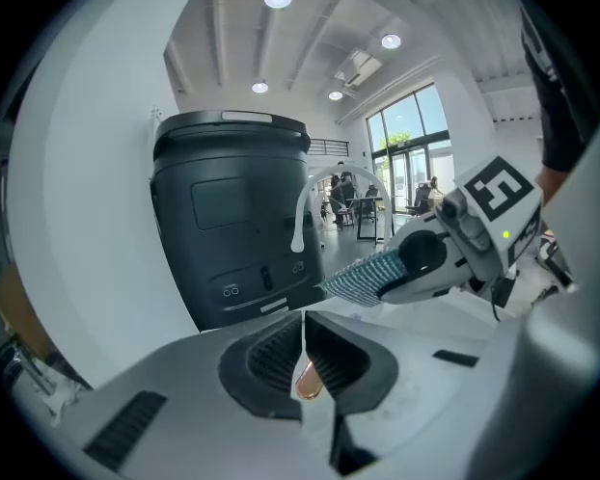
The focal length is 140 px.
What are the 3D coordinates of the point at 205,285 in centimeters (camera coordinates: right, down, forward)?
(-27.7, 13.7, 37.3)

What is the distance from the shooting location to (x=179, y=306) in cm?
28.1

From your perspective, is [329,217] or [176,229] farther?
[329,217]

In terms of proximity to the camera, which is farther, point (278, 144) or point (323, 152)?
point (323, 152)

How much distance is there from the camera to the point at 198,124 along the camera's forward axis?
244 mm

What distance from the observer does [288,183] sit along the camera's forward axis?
45.2cm

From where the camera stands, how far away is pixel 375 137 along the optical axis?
442.7cm

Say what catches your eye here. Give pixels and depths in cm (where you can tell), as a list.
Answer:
- dark appliance (231, 213): 37.2 cm
- knob (308, 378)

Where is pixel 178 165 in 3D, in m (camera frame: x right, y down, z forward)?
(-0.317, -0.194, 0.285)

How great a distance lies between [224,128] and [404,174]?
208.40 inches

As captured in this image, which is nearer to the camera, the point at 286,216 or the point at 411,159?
the point at 286,216

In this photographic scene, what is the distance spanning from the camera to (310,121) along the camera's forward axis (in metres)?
4.71

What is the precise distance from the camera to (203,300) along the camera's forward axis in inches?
14.74

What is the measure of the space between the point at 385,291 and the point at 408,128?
5.68 m

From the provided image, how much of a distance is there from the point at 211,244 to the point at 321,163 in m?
5.99

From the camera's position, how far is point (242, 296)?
0.43 metres

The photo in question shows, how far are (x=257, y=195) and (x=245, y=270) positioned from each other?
0.752ft

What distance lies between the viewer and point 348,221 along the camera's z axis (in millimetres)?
3263
